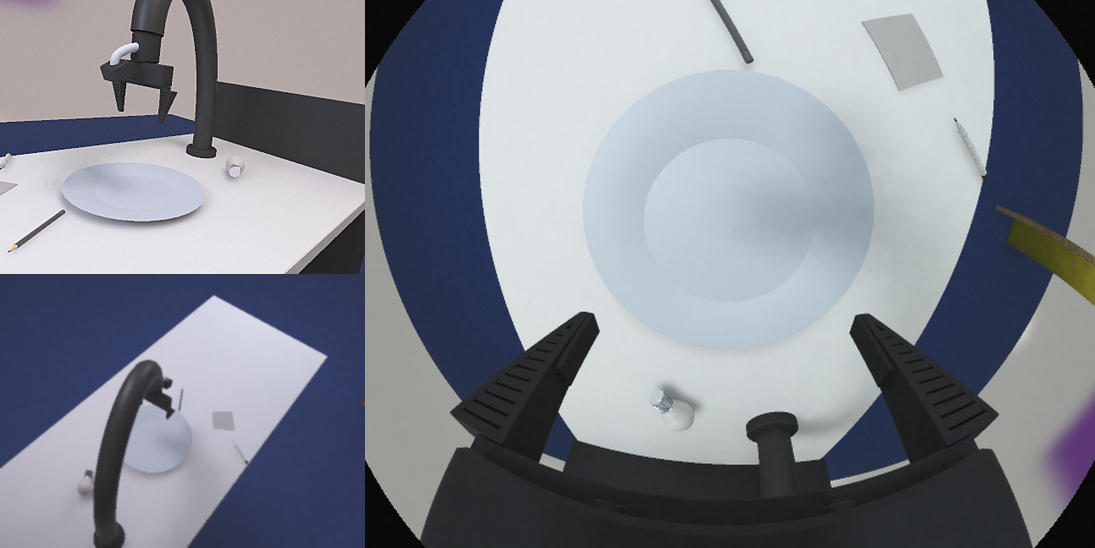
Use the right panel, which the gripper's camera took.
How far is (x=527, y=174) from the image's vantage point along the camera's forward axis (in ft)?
0.61

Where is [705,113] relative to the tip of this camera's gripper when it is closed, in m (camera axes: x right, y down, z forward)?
(-0.017, -0.141, 0.086)

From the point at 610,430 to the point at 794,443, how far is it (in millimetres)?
375

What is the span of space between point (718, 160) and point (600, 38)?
0.17m

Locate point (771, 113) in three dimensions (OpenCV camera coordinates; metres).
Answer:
(0.032, -0.125, 0.170)

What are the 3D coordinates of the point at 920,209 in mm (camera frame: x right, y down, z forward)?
(207, -70, 216)

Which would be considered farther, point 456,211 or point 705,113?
point 456,211

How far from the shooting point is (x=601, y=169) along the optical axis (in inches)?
7.18

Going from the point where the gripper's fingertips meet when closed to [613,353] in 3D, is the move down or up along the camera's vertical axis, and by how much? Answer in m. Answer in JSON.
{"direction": "down", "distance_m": 0.086}

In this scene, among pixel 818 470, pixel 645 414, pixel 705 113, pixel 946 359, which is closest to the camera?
pixel 705 113

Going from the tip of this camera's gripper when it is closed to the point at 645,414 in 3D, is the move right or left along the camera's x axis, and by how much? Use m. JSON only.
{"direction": "left", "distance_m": 0.139}

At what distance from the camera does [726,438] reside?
40.8 cm

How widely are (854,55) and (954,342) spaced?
102.67 inches

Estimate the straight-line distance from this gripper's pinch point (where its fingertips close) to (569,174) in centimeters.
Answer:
21.6

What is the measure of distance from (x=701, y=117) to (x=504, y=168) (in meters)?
0.22

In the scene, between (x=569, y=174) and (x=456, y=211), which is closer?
(x=569, y=174)

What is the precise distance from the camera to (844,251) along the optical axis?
22.5cm

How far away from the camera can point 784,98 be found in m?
0.16

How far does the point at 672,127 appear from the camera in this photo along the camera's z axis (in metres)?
0.17

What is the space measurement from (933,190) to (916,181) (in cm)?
3.0

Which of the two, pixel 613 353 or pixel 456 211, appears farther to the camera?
pixel 456 211

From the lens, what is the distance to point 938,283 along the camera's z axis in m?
0.26

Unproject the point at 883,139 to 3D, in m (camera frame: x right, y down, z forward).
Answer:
(0.143, -0.125, 0.185)

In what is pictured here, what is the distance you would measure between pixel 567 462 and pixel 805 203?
69.1 centimetres

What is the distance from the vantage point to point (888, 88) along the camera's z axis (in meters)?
0.16

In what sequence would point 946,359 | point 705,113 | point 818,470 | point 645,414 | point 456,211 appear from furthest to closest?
1. point 946,359
2. point 456,211
3. point 818,470
4. point 645,414
5. point 705,113

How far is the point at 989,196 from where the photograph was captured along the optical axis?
1035 millimetres
